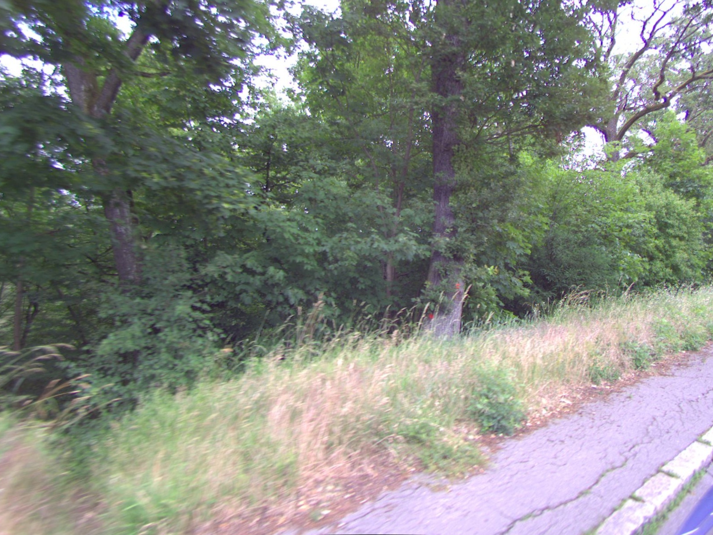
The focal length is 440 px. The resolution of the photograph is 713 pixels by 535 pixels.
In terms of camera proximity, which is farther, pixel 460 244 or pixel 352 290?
pixel 352 290

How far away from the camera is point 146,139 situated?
4.92m

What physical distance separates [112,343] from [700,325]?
9542 millimetres

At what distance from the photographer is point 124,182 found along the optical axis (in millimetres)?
4890

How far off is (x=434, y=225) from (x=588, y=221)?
32.7ft

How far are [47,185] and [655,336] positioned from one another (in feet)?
27.5

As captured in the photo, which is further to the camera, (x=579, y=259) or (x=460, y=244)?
(x=579, y=259)

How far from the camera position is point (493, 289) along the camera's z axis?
9.19 m

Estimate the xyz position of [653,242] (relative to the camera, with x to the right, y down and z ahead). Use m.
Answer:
(9.61, -0.76, 13.90)

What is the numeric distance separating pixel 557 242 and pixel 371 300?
7.14 meters

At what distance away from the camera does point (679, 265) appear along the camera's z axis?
16697 mm

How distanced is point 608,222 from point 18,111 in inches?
642

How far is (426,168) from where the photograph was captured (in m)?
10.6

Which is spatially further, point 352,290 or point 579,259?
point 579,259

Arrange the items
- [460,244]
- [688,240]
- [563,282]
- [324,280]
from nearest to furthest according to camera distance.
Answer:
[460,244], [324,280], [563,282], [688,240]

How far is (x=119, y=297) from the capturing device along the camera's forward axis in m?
5.73

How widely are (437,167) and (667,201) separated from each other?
10293 mm

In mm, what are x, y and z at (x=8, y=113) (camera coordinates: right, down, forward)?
(-2789, -1187, 3656)

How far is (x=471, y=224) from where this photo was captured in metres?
8.80

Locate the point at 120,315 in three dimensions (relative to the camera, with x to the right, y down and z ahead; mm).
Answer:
(-3065, 600, 5900)

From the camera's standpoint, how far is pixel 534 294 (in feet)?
37.8

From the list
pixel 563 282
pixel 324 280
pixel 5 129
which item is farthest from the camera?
pixel 563 282

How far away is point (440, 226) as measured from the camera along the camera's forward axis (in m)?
9.04
